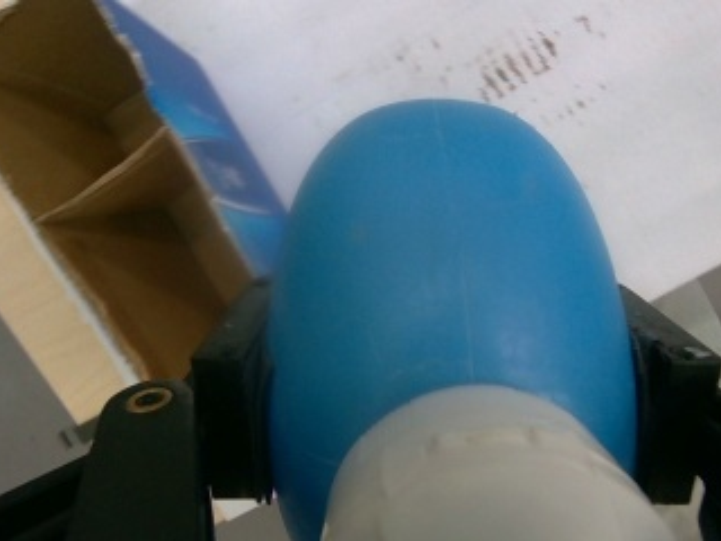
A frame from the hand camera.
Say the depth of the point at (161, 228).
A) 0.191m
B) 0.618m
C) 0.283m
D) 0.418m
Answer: D
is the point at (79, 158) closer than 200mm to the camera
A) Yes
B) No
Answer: B
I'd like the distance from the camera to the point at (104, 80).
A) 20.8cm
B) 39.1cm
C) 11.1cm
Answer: B
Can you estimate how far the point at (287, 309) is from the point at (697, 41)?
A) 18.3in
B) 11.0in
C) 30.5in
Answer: A
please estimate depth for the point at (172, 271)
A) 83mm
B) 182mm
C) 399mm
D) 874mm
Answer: C
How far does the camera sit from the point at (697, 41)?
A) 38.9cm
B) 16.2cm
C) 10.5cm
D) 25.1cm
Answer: A
